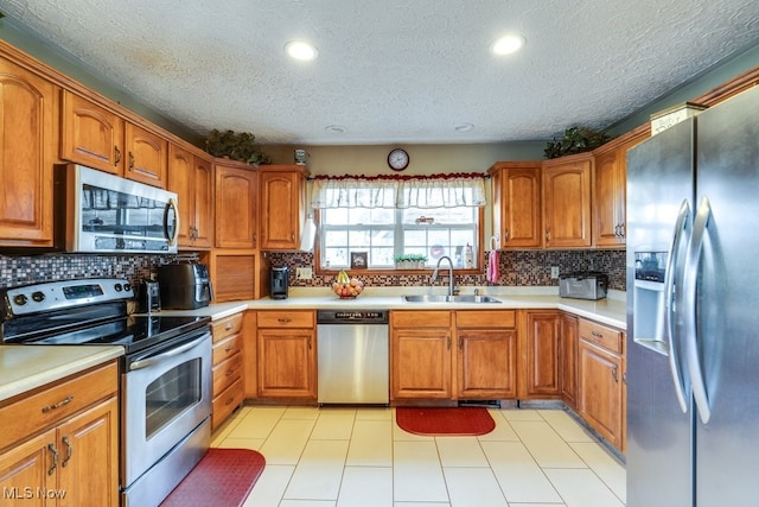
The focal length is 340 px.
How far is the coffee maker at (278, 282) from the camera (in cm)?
312.9
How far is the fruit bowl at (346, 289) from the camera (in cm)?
310.7
